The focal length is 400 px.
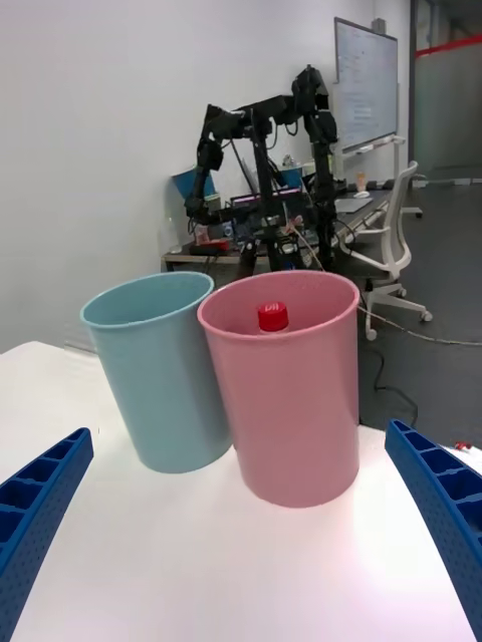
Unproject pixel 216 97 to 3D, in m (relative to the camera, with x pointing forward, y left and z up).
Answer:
(2.228, 0.116, 1.291)

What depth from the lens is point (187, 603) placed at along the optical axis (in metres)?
0.362

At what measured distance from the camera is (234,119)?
0.890 meters

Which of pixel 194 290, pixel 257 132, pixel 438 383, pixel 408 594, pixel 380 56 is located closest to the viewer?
pixel 408 594

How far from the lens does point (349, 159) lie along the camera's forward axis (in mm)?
3567

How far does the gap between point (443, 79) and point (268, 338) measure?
22.679 feet

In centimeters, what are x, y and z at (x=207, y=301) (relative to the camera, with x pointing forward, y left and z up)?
(43.3, 3.2, 2.5)

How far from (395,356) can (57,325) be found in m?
1.685

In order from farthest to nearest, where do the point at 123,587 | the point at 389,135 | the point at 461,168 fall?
the point at 461,168
the point at 389,135
the point at 123,587

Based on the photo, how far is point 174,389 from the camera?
1.487 feet

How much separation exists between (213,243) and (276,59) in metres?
1.656

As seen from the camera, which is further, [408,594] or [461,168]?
[461,168]

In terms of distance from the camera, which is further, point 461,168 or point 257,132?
point 461,168

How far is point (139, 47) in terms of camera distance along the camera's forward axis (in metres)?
1.774

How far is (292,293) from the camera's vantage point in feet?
1.565

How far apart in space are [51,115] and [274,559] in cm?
168.3

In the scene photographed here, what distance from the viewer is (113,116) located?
1.708 meters

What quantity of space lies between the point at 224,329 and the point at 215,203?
5.360 ft

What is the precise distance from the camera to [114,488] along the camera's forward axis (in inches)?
19.86

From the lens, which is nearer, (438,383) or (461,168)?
(438,383)

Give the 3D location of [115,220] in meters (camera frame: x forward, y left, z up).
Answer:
(1.779, 0.545, 0.471)

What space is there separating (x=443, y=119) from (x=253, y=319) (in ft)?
22.169

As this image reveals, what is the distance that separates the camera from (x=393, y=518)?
1.325 ft
